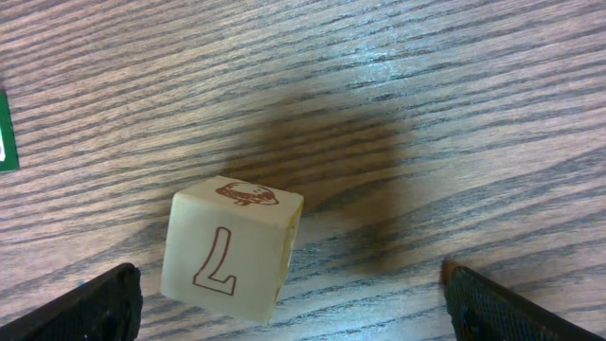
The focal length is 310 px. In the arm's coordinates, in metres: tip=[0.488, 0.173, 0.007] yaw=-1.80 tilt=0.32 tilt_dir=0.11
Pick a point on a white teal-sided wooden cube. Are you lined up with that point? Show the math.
White teal-sided wooden cube: at (234, 217)
Where the gripper would land: (303, 266)
Error right in the image ≈ -0.015 m
Error up in the image ≈ 0.025 m
Image right, in the arm's axes = (cos(yaw), sin(yaw)) = (cos(-1.80), sin(-1.80)) = (-0.227, -0.974)
Image up, in the arm's axes = (-sin(yaw), cos(yaw)) = (0.974, -0.227)
Move = error right × image right + error up × image up = -0.015 × (-0.227, -0.974) + 0.025 × (0.974, -0.227) = (0.028, 0.009) m
Target = tip + move = (0.488, 0.173) + (0.028, 0.009) = (0.516, 0.182) m
Distance to move = √(0.028² + 0.009²) = 0.029 m
Lined up (within 0.02 m)? 0.029 ≥ 0.02, so no
